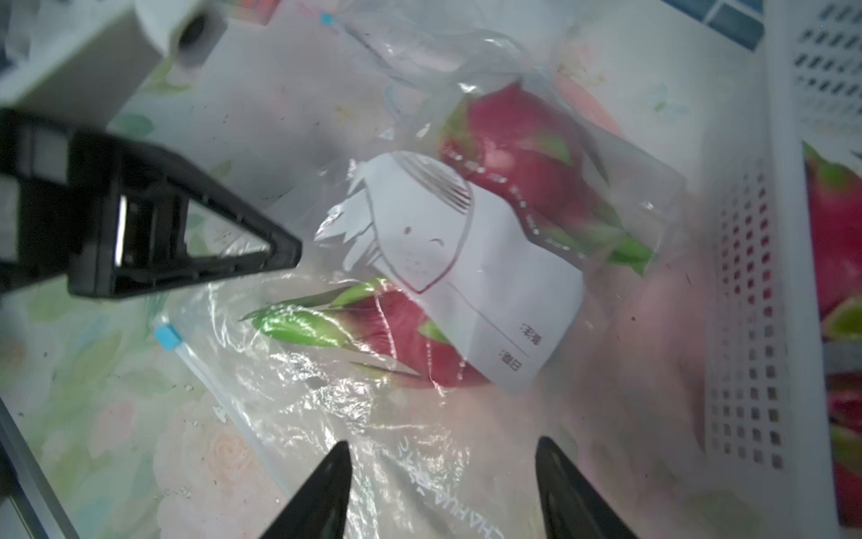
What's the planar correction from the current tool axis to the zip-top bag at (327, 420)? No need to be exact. Left: 86 millimetres, then down: 111 millimetres.
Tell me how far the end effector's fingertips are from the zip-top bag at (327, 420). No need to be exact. Roughly 175 millimetres.
